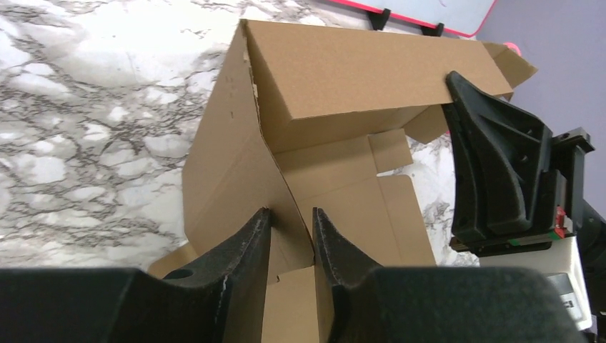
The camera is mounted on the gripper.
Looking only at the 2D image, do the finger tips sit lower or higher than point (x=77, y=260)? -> Higher
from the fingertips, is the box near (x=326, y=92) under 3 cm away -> No
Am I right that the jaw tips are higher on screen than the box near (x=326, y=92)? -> No
